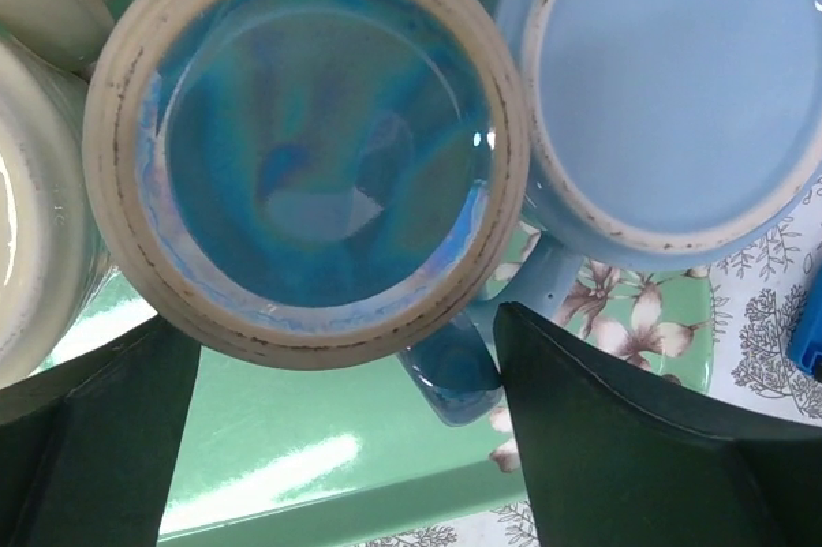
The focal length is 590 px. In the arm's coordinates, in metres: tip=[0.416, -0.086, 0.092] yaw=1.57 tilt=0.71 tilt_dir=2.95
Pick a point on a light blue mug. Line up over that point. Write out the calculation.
Light blue mug: pixel (668, 3)
Going straight down, the gripper lands at: (350, 307)
Gap right in the image ≈ 0.076 m
Gap up in the image ≈ 0.075 m
Image right, in the arm's axes = (cos(yaw), sin(yaw)) = (cos(1.57), sin(1.57)) = (0.001, 1.000)
Image up, in the arm's axes = (-sin(yaw), cos(yaw)) = (-1.000, 0.001)
Move = gap right × image right + gap up × image up = 0.076 × (0.001, 1.000) + 0.075 × (-1.000, 0.001) = (-0.075, 0.076) m
New position = tip + move = (0.416, -0.086) + (-0.075, 0.076) = (0.341, -0.010) m
Distance to move = √((-0.075)² + 0.076²) = 0.107 m
Lined up before the move (within 0.02 m)? 0.107 ≥ 0.02, so no
